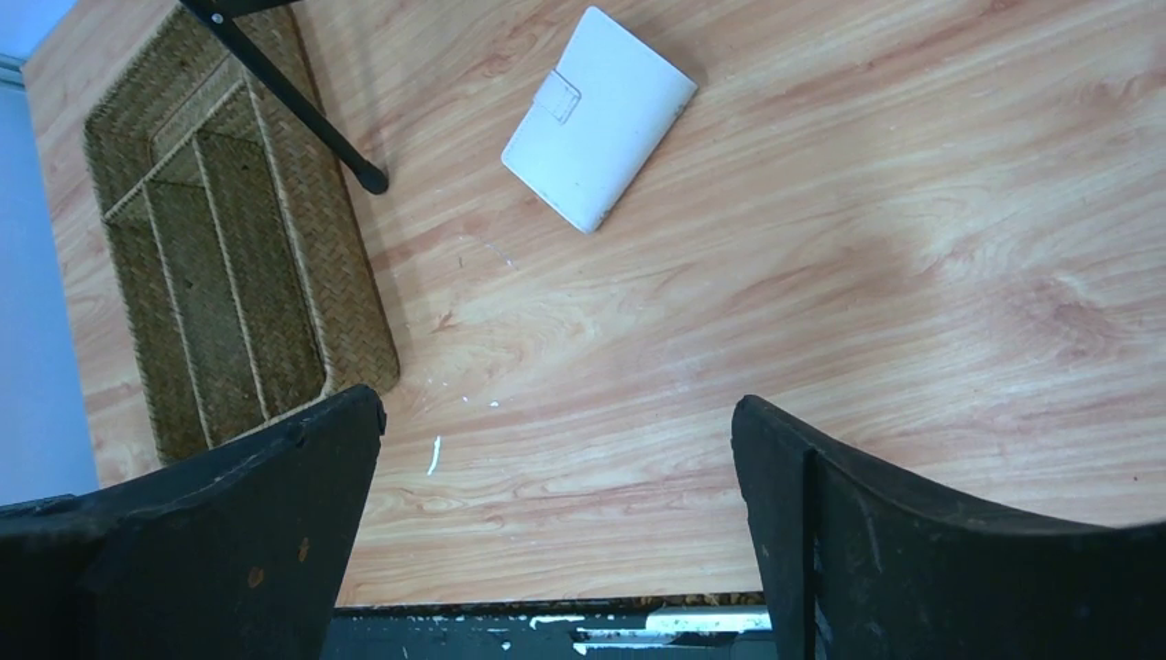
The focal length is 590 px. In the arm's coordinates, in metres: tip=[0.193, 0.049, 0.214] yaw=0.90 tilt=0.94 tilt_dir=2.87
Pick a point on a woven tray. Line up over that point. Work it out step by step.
Woven tray: at (237, 248)
Spot straight below the gripper: (741, 346)
Error right in the picture ≈ -0.385 m
Error up in the picture ≈ 0.071 m
Picture right, in the arm's axes = (cos(yaw), sin(yaw)) = (cos(0.90), sin(0.90)) = (0.622, 0.783)
Picture up, in the arm's axes = (-sin(yaw), cos(yaw)) = (-0.783, 0.622)
Move = error right × picture right + error up × picture up = -0.385 × (0.622, 0.783) + 0.071 × (-0.783, 0.622) = (-0.295, -0.257) m
Goal = tip + move = (0.193, 0.049) + (-0.295, -0.257) = (-0.102, -0.208) m
Length of the move = √((-0.295)² + (-0.257)²) = 0.391 m
Lined up before the move (within 0.02 m)? 0.391 ≥ 0.02, so no
